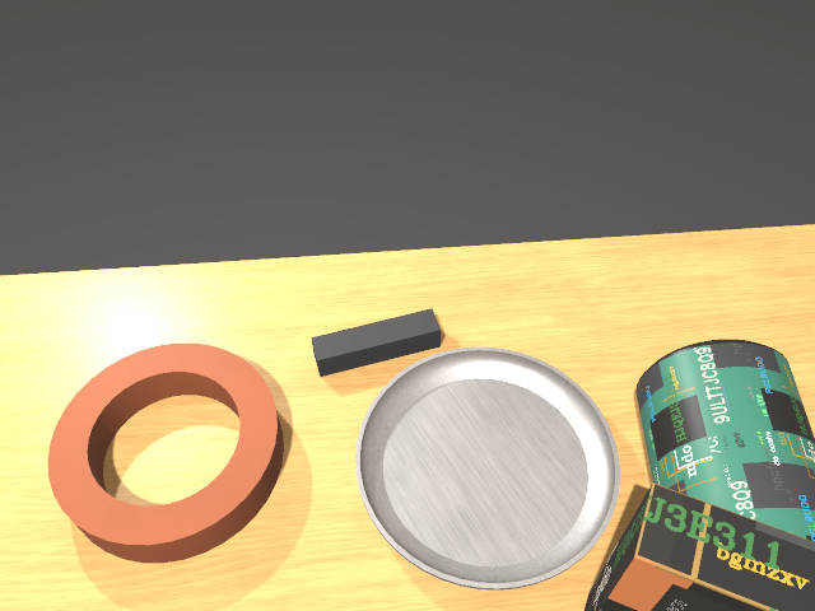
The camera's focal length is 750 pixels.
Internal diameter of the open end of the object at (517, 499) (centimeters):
12.9
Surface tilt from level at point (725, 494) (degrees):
32
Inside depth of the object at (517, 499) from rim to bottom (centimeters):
1.1
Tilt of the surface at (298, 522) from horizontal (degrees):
0
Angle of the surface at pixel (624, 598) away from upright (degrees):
0
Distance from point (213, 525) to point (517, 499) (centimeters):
14.9
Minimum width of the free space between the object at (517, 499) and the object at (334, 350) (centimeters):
1.3
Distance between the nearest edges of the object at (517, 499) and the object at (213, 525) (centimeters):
4.0
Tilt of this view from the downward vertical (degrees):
38
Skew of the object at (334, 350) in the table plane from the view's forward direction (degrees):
74
